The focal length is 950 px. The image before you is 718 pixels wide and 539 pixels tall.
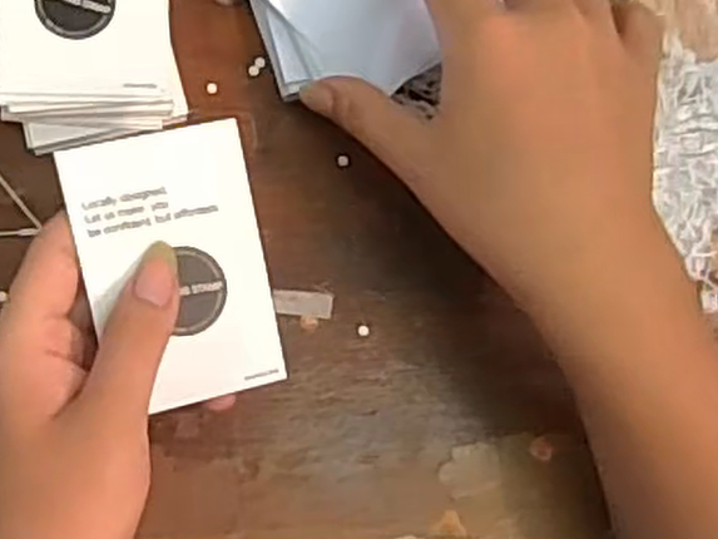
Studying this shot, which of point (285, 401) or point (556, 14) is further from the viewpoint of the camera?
point (285, 401)

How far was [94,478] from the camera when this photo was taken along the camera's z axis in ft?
0.91

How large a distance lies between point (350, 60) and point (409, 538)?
7.39 inches

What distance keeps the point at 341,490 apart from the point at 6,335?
14.5cm

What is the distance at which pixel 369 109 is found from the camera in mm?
352

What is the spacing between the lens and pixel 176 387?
1.028 ft

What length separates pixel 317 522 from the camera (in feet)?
1.18

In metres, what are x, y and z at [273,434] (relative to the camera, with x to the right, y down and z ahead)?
(-0.033, 0.064, 0.364)

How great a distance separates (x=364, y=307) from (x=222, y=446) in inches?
3.09

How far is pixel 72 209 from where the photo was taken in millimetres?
297

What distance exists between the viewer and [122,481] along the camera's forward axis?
0.28 m

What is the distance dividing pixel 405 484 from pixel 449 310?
0.07 meters

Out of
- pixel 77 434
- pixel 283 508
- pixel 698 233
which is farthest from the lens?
pixel 698 233

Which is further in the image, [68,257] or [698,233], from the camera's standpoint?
[698,233]

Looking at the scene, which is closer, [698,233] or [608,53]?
[608,53]

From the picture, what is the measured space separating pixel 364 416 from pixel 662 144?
0.16 meters

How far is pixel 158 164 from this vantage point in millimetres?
307

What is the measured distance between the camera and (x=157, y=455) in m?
0.35

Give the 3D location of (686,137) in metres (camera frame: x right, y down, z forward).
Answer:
(0.128, -0.051, 0.397)

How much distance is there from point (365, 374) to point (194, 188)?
10.9 cm

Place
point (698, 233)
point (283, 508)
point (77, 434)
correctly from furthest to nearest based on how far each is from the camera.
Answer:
point (698, 233) → point (283, 508) → point (77, 434)

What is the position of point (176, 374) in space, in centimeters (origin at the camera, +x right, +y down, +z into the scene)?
(-6.2, 3.5, 31.3)

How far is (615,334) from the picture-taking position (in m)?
0.31
